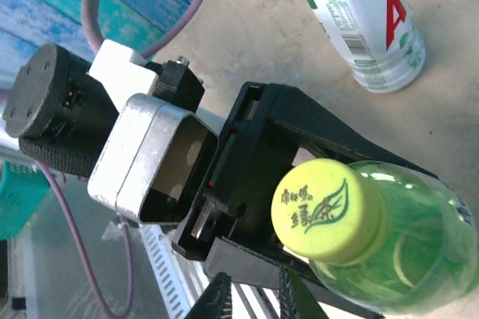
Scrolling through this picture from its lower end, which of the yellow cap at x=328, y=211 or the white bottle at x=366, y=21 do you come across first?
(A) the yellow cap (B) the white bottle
A
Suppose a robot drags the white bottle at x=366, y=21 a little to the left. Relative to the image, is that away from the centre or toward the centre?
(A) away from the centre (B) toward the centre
B
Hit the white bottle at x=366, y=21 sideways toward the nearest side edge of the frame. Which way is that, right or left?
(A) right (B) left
A
